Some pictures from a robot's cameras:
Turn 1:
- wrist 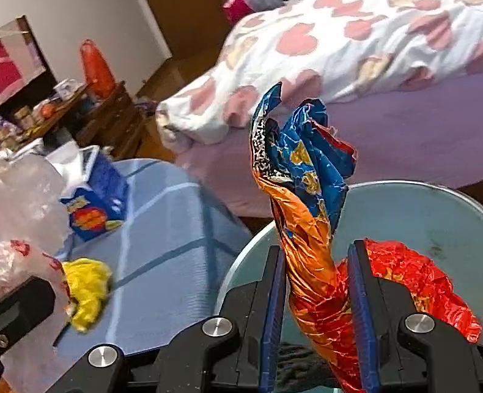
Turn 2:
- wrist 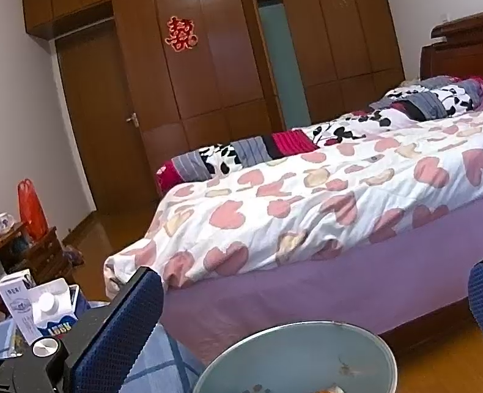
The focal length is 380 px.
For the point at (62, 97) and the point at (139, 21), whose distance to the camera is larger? the point at (62, 97)
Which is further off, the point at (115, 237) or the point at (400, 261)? the point at (115, 237)
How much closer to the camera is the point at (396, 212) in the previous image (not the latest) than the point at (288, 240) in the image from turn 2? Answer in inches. 24.0 inches
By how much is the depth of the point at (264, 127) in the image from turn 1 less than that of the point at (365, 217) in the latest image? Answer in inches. 30.7 inches
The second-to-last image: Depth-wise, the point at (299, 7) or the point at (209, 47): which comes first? the point at (299, 7)
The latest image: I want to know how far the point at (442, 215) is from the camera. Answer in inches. roughly 36.4 inches
